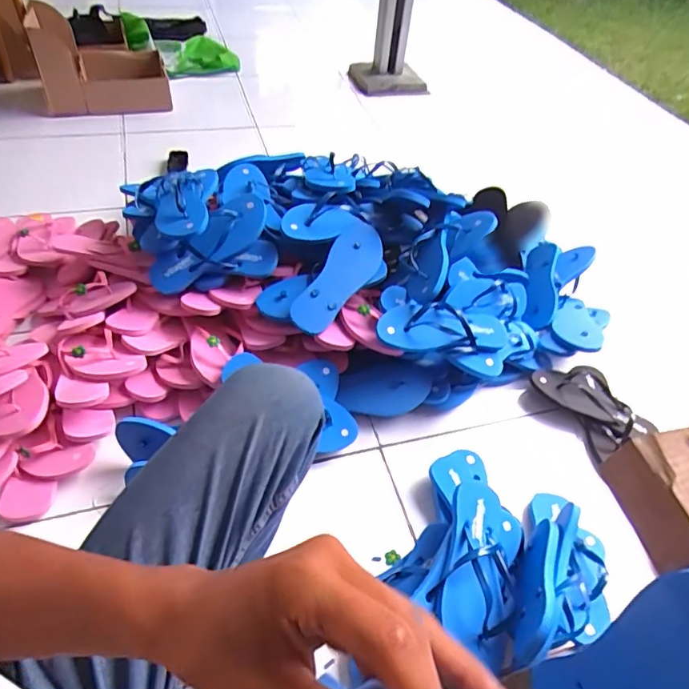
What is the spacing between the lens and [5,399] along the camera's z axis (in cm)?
74.3

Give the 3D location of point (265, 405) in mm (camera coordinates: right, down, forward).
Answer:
(-70, 54, 451)

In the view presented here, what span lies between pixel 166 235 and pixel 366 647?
82.3 centimetres

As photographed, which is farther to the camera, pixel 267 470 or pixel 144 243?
pixel 144 243

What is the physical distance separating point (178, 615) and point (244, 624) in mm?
42

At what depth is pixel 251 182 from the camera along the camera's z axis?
0.988 meters

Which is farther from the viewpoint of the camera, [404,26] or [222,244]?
[404,26]

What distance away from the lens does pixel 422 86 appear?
5.992 feet

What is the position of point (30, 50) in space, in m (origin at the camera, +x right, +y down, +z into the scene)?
(-0.843, -0.792, 1.364)

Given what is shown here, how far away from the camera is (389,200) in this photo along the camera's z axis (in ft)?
3.123

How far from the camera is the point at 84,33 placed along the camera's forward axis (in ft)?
4.973

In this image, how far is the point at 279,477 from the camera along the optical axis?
0.463 metres

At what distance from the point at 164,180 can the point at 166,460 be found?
0.632 m

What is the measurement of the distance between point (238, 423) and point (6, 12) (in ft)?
5.192

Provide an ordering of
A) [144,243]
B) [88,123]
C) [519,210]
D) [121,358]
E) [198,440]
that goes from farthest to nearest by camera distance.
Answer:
[88,123]
[519,210]
[144,243]
[121,358]
[198,440]

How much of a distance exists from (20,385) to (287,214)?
506 millimetres

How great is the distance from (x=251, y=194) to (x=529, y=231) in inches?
25.40

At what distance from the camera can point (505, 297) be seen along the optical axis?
1.002 meters

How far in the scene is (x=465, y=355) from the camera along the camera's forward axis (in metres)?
0.868

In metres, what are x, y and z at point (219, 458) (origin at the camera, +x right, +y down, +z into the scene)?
(-0.106, 0.097, 0.434)

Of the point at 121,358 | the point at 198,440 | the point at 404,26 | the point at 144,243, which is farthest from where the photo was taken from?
the point at 404,26

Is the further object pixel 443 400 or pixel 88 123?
pixel 88 123

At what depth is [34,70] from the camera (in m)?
1.448
